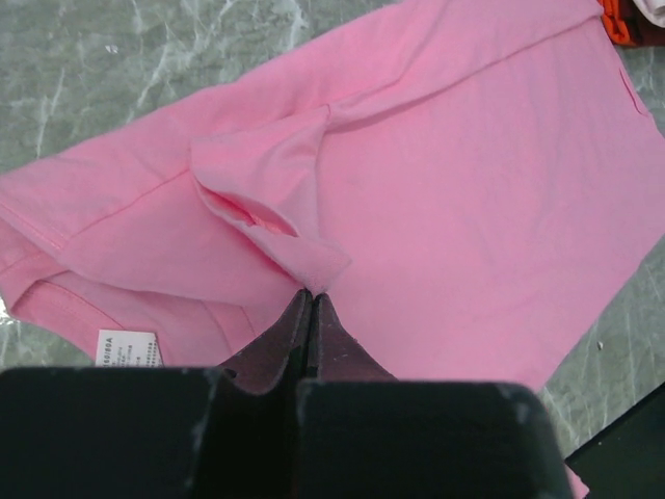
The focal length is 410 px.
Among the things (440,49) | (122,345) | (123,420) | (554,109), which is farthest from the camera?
(554,109)

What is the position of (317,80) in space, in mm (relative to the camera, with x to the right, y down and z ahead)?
(-11, -136, 321)

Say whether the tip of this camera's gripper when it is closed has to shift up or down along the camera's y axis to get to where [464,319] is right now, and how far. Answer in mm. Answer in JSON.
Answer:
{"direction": "down", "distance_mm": 40}

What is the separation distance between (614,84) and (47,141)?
0.577 m

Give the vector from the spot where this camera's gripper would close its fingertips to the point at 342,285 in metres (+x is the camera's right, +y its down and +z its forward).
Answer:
(0.014, 0.008, 0.161)

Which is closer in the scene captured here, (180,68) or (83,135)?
(83,135)

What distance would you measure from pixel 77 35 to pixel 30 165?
0.095 metres

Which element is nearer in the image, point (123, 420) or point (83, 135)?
point (123, 420)

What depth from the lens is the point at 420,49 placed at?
1.200ft

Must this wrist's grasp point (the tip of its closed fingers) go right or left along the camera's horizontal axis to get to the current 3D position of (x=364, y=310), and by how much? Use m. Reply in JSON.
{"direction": "right", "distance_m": 0.031}

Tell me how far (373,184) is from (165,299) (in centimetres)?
18.0

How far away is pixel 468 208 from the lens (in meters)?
0.367

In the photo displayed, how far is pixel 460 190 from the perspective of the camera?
1.201 feet

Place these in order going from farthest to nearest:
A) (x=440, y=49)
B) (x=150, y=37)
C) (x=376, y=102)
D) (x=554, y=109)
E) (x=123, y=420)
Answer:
1. (x=554, y=109)
2. (x=440, y=49)
3. (x=376, y=102)
4. (x=150, y=37)
5. (x=123, y=420)

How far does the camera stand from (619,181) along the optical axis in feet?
1.491

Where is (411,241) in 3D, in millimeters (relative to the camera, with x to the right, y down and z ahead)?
(67, -9, 340)

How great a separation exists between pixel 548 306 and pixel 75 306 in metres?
0.390

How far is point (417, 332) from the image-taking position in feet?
1.082

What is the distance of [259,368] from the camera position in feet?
0.259

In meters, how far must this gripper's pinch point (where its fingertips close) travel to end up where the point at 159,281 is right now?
0.140

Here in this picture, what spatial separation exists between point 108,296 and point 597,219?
0.464 metres

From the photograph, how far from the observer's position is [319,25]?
33.8 centimetres

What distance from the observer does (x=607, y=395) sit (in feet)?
1.322

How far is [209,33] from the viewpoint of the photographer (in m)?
0.301

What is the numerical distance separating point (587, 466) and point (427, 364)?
0.662 feet

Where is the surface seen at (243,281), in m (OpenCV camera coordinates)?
(-0.058, 0.019, 0.272)

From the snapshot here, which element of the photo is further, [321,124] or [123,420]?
[321,124]
